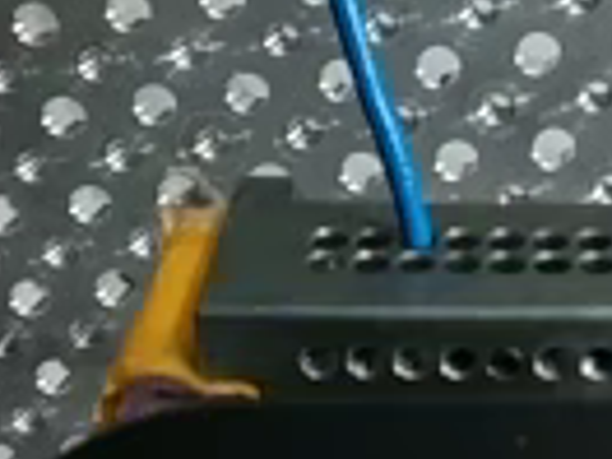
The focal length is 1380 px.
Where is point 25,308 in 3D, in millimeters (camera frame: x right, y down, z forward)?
(-62, 17, 319)

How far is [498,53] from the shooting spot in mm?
270

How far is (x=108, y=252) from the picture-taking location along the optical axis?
0.308 m

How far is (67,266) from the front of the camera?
312mm

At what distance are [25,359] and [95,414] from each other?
0.020m

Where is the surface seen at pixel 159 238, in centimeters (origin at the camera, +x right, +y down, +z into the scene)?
(-3.1, 0.2, 30.5)

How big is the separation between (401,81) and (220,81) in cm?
3.7

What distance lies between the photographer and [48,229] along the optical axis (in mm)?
309

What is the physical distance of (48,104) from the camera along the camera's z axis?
11.70 inches

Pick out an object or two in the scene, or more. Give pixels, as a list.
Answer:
- connector (447,271)

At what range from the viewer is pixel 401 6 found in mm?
271

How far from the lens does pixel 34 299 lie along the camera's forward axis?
31.8 cm

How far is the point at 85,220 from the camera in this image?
0.307 m
